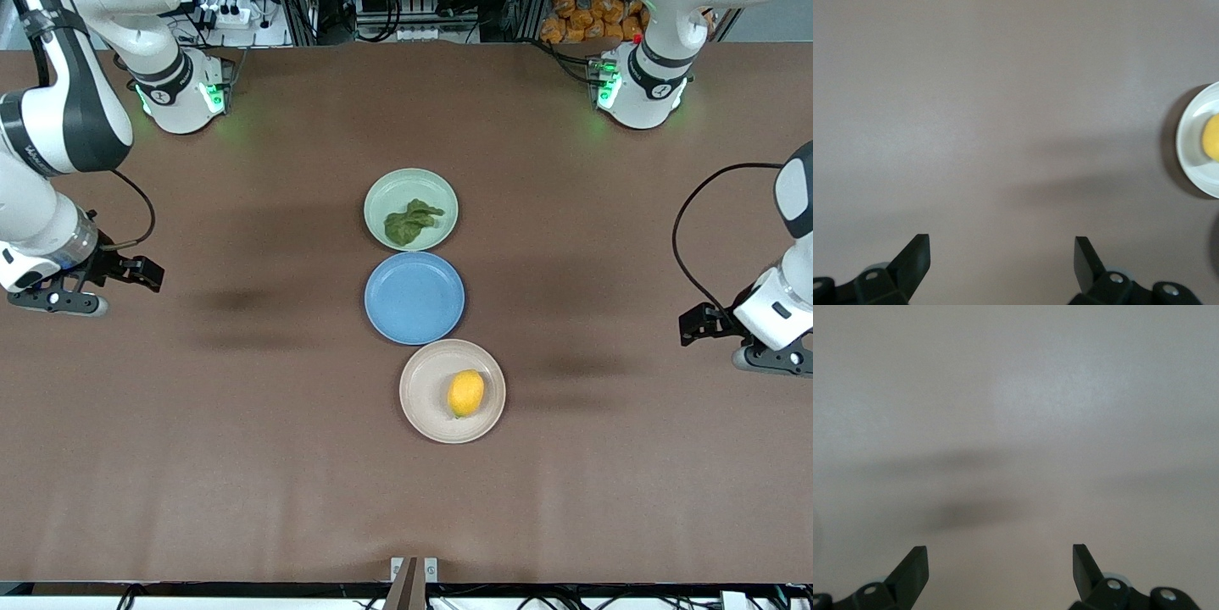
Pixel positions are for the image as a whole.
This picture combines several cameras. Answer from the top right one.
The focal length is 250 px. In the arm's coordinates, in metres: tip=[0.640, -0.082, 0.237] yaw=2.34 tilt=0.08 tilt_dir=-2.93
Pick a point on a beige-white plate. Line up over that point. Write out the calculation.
Beige-white plate: pixel (1191, 141)
Spot straight below the gripper: (1006, 190)
Gap right in the picture ≈ 0.309 m
Gap up in the picture ≈ 0.074 m
Picture right, in the arm's axes = (cos(yaw), sin(yaw)) = (cos(2.34), sin(2.34)) = (-0.696, 0.718)
Picture up, in the arm's axes = (-sin(yaw), cos(yaw)) = (-0.718, -0.696)
Move = gap right * picture right + gap up * picture up = 0.309 * (-0.696, 0.718) + 0.074 * (-0.718, -0.696) = (-0.268, 0.170) m
Goal = tip + move = (0.640, -0.082) + (-0.268, 0.170) = (0.372, 0.088) m
Distance to move = sqrt((-0.268)^2 + 0.170^2) = 0.317 m
Lined up before moving (within 0.02 m)? 0.317 >= 0.02, so no
